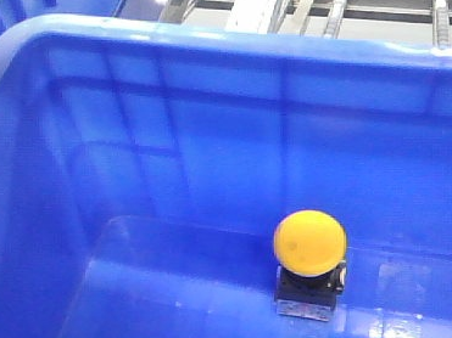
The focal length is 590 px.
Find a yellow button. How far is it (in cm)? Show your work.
Pixel: (311, 241)
Opposite edges: (274, 243), (346, 243)
Apparent span = 346 − 274 = 72 px
True span ≈ 3.7 cm
Distance = focal length × true span ÷ apparent span = 590 × 3.7 ÷ 72 = 30.3 cm
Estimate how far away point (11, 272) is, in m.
0.312
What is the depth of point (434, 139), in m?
0.292
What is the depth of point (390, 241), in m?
0.372
